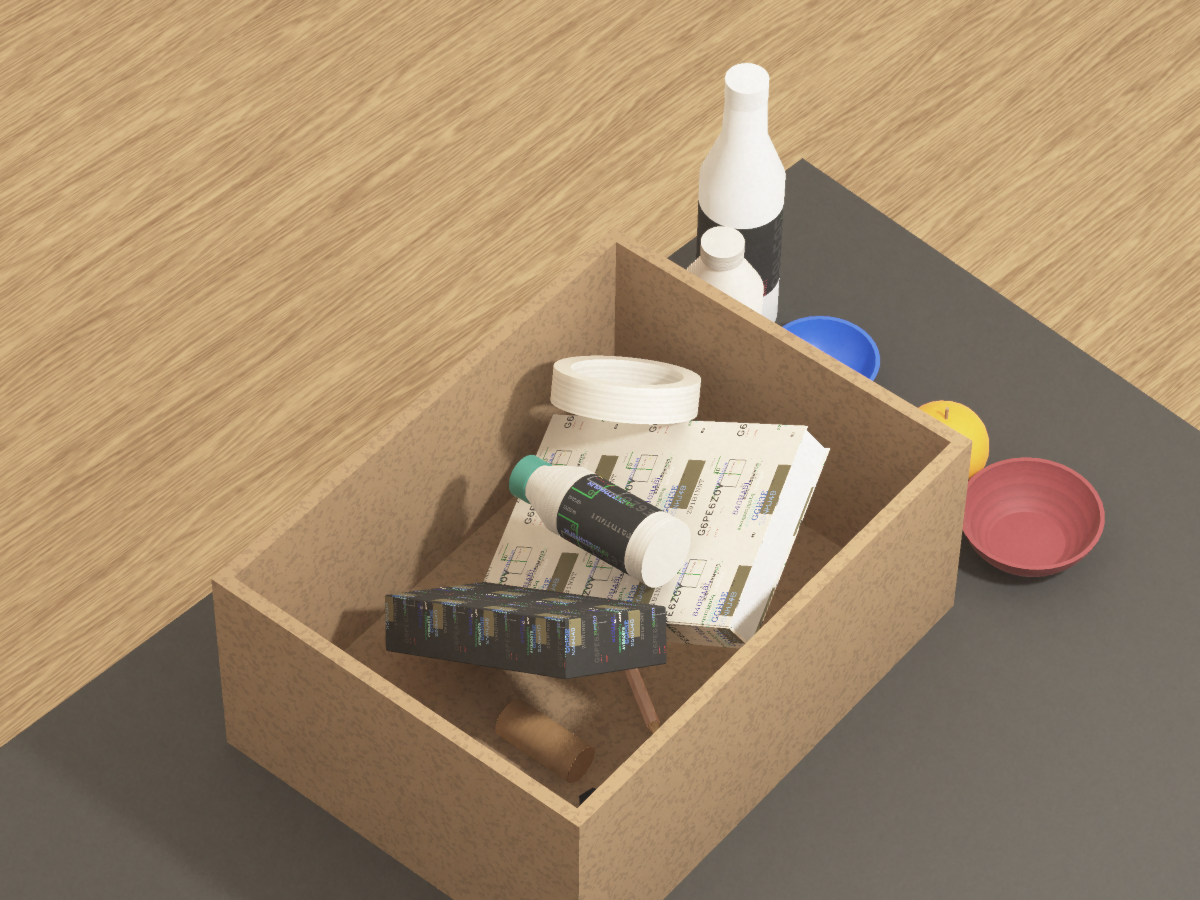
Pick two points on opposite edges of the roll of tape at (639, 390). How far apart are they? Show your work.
Actual size ≈ 9.7 cm
Edge pixels: (552, 383), (698, 396)
Apparent size = √((698 - 552)² + (396 - 383)²) = 147 px
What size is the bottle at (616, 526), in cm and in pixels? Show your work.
Actual size ≈ 13.3 cm
Edge pixels: (513, 469), (682, 563)
Apparent size = √((682 - 513)² + (563 - 469)²) = 193 px
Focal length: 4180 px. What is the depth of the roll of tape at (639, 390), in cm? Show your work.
Distance = focal length · actual size / apparent size = 4180 · 9.7 / 147 = 275.8 cm
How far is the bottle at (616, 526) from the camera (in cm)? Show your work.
Distance = focal length · actual size / apparent size = 4180 · 13.3 / 193 = 288.1 cm
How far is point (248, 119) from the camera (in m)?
4.42
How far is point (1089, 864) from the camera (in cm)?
269.7
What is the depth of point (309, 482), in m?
4.09
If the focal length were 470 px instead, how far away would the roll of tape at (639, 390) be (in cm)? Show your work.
Distance = focal length · actual size / apparent size = 470 · 9.7 / 147 = 31.0 cm
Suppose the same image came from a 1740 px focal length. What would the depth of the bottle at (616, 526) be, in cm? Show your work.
Distance = focal length · actual size / apparent size = 1740 · 13.3 / 193 = 119.9 cm
